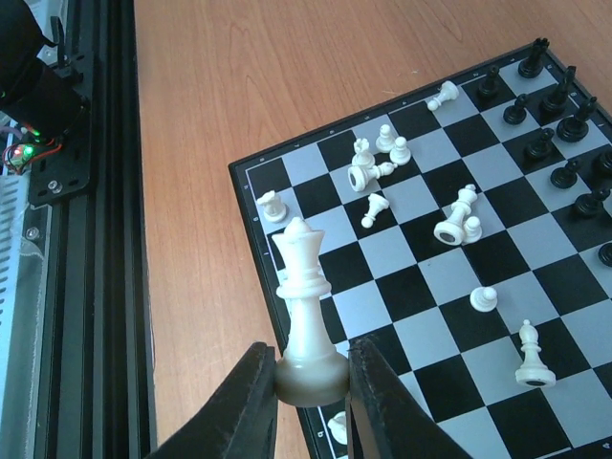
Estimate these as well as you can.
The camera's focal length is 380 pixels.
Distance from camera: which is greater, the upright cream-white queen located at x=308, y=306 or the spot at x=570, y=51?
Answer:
The spot at x=570, y=51.
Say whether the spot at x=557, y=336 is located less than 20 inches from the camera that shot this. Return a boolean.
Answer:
True
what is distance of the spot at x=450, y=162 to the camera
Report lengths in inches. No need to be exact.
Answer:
11 inches.
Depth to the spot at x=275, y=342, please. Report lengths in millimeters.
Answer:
275 millimeters.
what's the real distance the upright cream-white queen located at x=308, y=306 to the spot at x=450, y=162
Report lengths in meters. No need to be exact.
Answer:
0.24 meters.
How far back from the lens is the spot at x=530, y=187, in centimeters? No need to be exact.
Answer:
26 centimeters.
